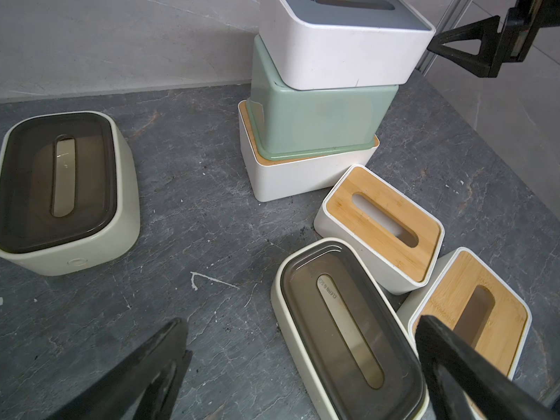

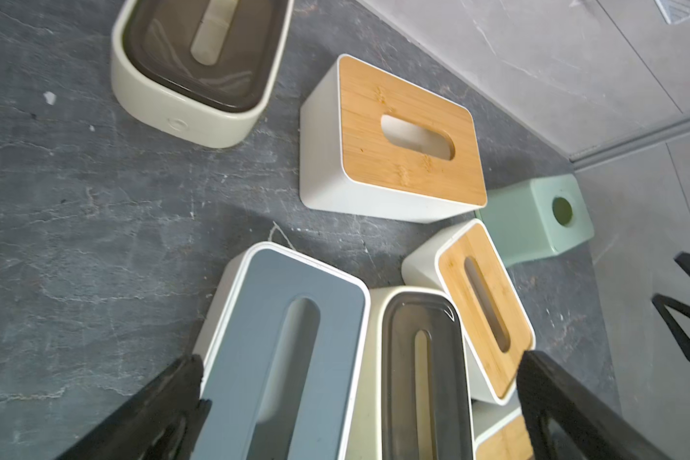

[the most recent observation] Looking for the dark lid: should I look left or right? left
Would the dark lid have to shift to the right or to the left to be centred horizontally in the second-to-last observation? right
